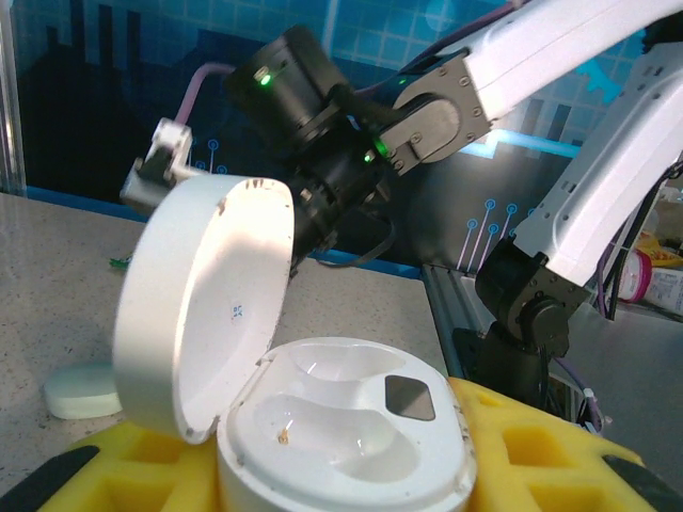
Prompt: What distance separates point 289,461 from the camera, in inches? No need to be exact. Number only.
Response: 2

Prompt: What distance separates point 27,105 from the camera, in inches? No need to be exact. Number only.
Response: 26

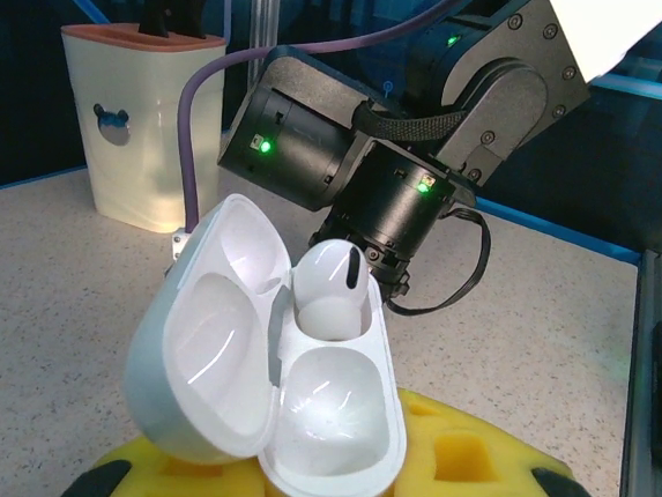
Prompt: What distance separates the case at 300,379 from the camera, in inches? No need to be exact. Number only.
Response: 3

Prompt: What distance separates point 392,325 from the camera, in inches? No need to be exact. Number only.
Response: 17

